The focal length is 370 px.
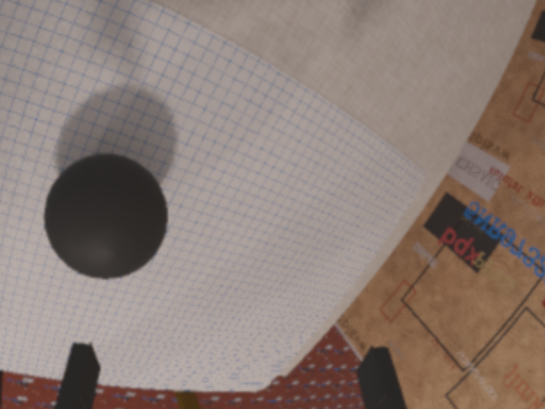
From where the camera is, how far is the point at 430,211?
589 mm

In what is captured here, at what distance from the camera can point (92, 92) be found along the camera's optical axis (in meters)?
0.176

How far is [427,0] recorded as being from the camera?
0.242 metres

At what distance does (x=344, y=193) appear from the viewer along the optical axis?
0.298 metres

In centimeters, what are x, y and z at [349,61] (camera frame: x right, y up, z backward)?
(5.5, 9.7, -23.9)

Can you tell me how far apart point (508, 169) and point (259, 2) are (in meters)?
0.488

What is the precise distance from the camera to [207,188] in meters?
0.239

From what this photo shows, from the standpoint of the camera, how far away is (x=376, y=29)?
0.773ft

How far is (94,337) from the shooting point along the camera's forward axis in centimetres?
26.0

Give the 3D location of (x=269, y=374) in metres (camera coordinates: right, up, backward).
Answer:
(0.002, -0.195, -0.399)

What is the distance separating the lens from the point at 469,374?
44.8 centimetres
